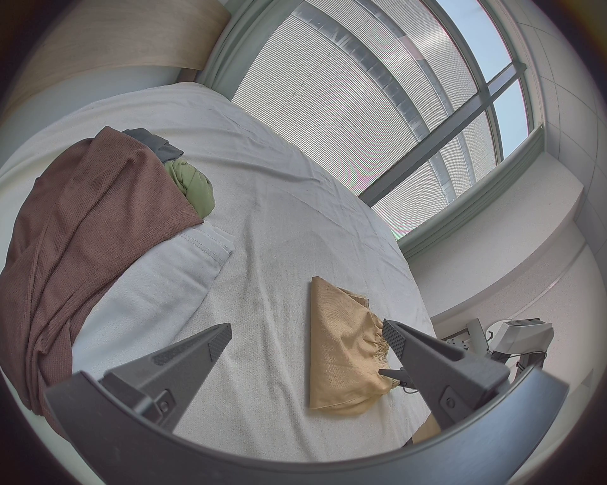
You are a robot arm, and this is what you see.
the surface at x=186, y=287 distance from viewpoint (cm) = 17.6
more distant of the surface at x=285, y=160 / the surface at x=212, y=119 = surface at x=285, y=160
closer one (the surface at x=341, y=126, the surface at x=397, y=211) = surface at x=341, y=126
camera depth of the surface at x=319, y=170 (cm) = 98.0
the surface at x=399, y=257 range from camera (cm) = 112.0
